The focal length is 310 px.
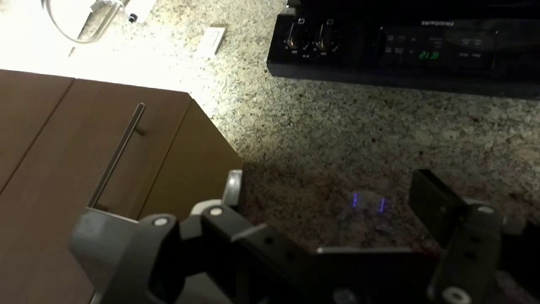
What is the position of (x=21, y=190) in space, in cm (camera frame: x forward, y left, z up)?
(47.0, 38.0, -5.8)

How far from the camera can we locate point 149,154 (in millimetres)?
469

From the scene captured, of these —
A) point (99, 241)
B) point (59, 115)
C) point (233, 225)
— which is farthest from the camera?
point (59, 115)

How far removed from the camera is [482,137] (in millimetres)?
653

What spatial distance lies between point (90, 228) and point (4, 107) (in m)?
0.459

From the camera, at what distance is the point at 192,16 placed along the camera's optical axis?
1.023 meters

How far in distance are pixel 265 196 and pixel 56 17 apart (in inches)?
41.40

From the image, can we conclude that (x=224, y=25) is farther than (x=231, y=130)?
Yes

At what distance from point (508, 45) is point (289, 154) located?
0.521m

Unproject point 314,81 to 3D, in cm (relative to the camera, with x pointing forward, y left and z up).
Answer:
(80.7, -11.0, 18.6)

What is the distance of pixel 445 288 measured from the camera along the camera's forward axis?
7.2cm

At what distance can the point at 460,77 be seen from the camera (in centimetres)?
66.5

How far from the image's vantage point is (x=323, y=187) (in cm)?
69.2

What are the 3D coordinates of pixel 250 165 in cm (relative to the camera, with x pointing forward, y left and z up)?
(75.6, 5.3, -3.2)

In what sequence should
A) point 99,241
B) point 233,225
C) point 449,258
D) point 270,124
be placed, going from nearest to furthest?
point 449,258, point 233,225, point 99,241, point 270,124

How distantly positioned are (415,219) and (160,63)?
32.93 inches

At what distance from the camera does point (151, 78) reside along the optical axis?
3.138 ft

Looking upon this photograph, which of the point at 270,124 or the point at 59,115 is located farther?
the point at 270,124

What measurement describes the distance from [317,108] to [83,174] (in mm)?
523

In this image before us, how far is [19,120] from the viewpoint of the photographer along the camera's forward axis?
1.776ft

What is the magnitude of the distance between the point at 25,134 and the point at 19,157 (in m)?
0.045

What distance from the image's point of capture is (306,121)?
0.767 m
